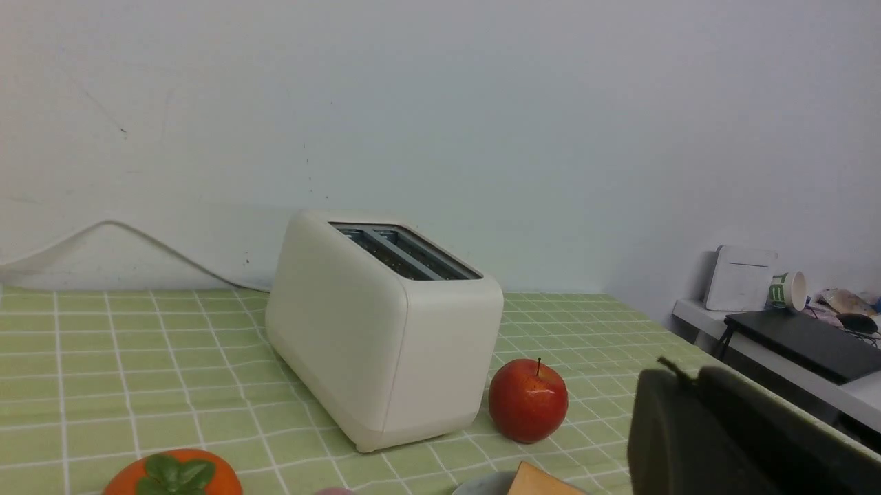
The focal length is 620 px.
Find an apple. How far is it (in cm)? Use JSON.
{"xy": [527, 387], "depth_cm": 60.9}
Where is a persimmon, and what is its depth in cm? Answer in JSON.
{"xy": [184, 471], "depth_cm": 38.0}
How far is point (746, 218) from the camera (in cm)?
132.5
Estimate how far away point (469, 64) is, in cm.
84.1
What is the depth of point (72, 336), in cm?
58.9
